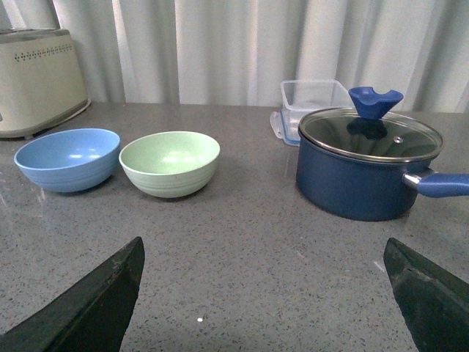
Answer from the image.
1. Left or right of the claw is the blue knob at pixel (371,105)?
Right.
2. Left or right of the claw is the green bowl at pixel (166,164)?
Left.
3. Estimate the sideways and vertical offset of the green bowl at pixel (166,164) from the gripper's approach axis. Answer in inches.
Left 4.5 in, down 5.3 in.
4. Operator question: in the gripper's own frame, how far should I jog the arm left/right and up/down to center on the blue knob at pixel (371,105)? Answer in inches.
Right 5.9 in, down 1.0 in.
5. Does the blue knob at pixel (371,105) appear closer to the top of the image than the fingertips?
Yes.
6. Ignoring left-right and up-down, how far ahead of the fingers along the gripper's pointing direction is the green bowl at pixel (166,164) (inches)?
12.8 in.
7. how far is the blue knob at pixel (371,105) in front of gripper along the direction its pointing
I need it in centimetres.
25.7 cm.
